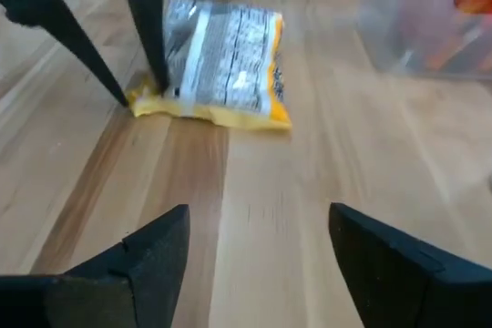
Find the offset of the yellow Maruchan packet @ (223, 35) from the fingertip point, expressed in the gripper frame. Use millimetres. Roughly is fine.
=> Roughly 21 mm to the left, 69 mm up and 166 mm forward.
